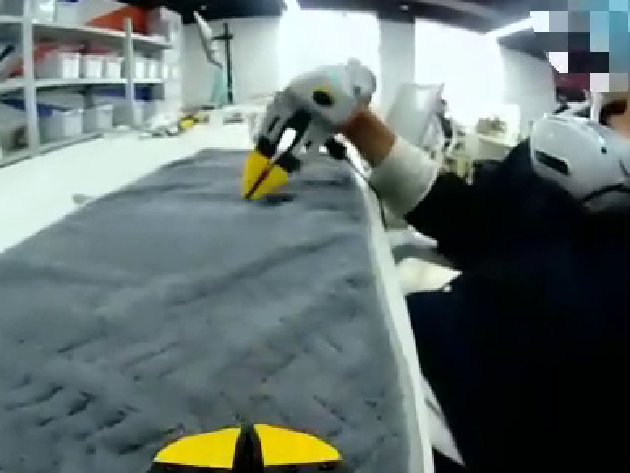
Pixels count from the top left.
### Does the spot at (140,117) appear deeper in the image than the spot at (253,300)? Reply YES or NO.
YES

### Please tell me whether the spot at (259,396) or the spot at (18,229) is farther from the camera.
The spot at (18,229)

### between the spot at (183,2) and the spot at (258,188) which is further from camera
The spot at (183,2)

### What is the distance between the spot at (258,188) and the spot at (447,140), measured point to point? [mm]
4904 mm

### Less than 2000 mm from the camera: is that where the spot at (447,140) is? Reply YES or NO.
NO

